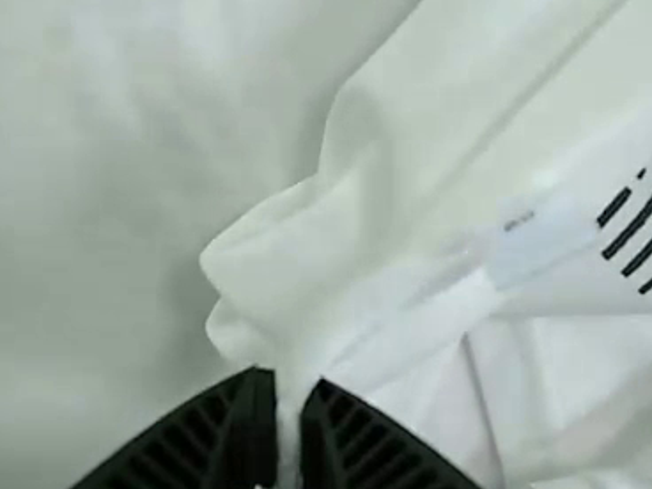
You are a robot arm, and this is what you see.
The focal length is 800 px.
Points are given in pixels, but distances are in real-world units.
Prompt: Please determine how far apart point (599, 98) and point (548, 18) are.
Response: ~1.8 cm.

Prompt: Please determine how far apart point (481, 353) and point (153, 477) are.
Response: ~9.0 cm.

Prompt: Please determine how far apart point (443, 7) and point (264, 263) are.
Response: ~5.4 cm.

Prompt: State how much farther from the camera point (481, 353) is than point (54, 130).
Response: ~3.6 cm.

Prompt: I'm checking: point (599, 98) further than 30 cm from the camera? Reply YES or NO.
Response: NO.

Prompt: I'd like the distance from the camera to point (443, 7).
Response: ~13.6 cm.

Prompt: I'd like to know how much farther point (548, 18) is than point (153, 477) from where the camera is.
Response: ~3.6 cm.

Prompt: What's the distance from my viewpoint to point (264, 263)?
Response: ~14.6 cm.

